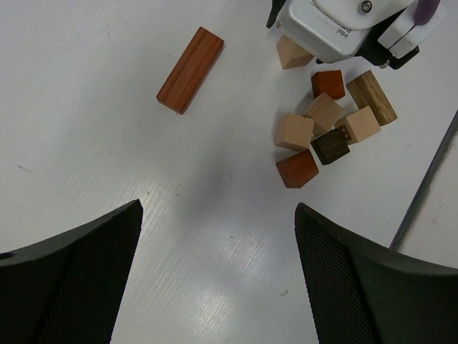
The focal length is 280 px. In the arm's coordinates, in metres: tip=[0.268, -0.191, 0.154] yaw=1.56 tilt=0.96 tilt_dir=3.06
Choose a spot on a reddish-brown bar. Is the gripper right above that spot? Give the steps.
Reddish-brown bar: at (182, 85)
Spot straight below the gripper: (210, 201)
Error right in the image ≈ -0.031 m
Error up in the image ≈ 0.117 m
Image right, in the arm's axes = (cos(yaw), sin(yaw)) = (cos(1.56), sin(1.56)) = (0.011, 1.000)
Image up, in the arm's axes = (-sin(yaw), cos(yaw)) = (-1.000, 0.011)
Move = error right × image right + error up × image up = -0.031 × (0.011, 1.000) + 0.117 × (-1.000, 0.011) = (-0.117, -0.030) m
New position = tip + move = (0.268, -0.191) + (-0.117, -0.030) = (0.151, -0.221) m
Length of the move = √((-0.117)² + (-0.030)²) = 0.121 m
Lined up (within 0.02 m)? 0.121 ≥ 0.02, so no
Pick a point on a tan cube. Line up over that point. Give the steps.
Tan cube: at (295, 129)
Spot straight below the gripper: (210, 201)
Error right in the image ≈ 0.082 m
Error up in the image ≈ 0.072 m
Image right, in the arm's axes = (cos(yaw), sin(yaw)) = (cos(1.56), sin(1.56)) = (0.011, 1.000)
Image up, in the arm's axes = (-sin(yaw), cos(yaw)) = (-1.000, 0.011)
Move = error right × image right + error up × image up = 0.082 × (0.011, 1.000) + 0.072 × (-1.000, 0.011) = (-0.071, 0.083) m
New position = tip + move = (0.268, -0.191) + (-0.071, 0.083) = (0.197, -0.108) m
Length of the move = √((-0.071)² + 0.083²) = 0.109 m
Lined up already (within 0.02 m)? 0.109 ≥ 0.02, so no
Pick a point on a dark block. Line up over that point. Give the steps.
Dark block: at (330, 146)
Spot straight below the gripper: (210, 201)
Error right in the image ≈ 0.126 m
Error up in the image ≈ 0.058 m
Image right, in the arm's axes = (cos(yaw), sin(yaw)) = (cos(1.56), sin(1.56)) = (0.011, 1.000)
Image up, in the arm's axes = (-sin(yaw), cos(yaw)) = (-1.000, 0.011)
Move = error right × image right + error up × image up = 0.126 × (0.011, 1.000) + 0.058 × (-1.000, 0.011) = (-0.057, 0.127) m
New position = tip + move = (0.268, -0.191) + (-0.057, 0.127) = (0.211, -0.064) m
Length of the move = √((-0.057)² + 0.127²) = 0.139 m
Lined up already (within 0.02 m)? 0.139 ≥ 0.02, so no
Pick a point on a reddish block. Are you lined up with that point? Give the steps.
Reddish block: at (328, 82)
Spot straight below the gripper: (210, 201)
Error right in the image ≈ 0.125 m
Error up in the image ≈ 0.128 m
Image right, in the arm's axes = (cos(yaw), sin(yaw)) = (cos(1.56), sin(1.56)) = (0.011, 1.000)
Image up, in the arm's axes = (-sin(yaw), cos(yaw)) = (-1.000, 0.011)
Move = error right × image right + error up × image up = 0.125 × (0.011, 1.000) + 0.128 × (-1.000, 0.011) = (-0.127, 0.126) m
New position = tip + move = (0.268, -0.191) + (-0.127, 0.126) = (0.141, -0.065) m
Length of the move = √((-0.127)² + 0.126²) = 0.179 m
Lined up (within 0.02 m)? 0.179 ≥ 0.02, so no
